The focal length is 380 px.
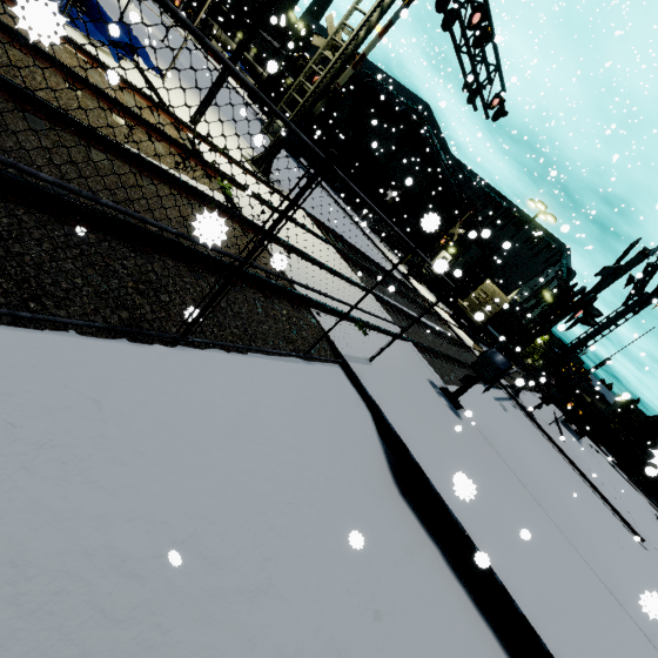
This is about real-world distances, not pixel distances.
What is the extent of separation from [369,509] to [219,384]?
89.8 inches

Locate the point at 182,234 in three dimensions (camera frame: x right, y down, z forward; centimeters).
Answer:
(-105, -67, 266)

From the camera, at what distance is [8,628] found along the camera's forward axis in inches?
63.2

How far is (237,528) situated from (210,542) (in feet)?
0.83

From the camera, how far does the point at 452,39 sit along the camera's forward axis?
14.3 meters

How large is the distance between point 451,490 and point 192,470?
4.22 metres

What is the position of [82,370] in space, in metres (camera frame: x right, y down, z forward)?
(-1.72, 0.29, 2.53)

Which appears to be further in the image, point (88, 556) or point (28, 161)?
point (28, 161)

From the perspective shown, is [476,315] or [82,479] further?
[476,315]

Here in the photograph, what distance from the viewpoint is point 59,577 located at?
1809 mm

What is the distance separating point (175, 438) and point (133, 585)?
3.09ft

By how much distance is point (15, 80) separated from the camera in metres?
4.92

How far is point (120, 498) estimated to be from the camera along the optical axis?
2165 millimetres

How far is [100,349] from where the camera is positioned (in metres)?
2.78

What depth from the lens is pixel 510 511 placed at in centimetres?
683

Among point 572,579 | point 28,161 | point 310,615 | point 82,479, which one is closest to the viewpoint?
point 82,479

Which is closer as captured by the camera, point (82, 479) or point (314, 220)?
point (82, 479)

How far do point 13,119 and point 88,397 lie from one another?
3595mm

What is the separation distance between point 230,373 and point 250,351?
62cm

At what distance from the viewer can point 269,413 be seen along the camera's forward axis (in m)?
3.81

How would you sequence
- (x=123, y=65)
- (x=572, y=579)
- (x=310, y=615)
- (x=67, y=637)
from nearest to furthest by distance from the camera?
(x=67, y=637) < (x=310, y=615) < (x=572, y=579) < (x=123, y=65)

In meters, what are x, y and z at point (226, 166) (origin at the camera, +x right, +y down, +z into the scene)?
(-2.75, -4.30, 10.05)

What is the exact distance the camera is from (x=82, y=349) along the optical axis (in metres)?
2.66
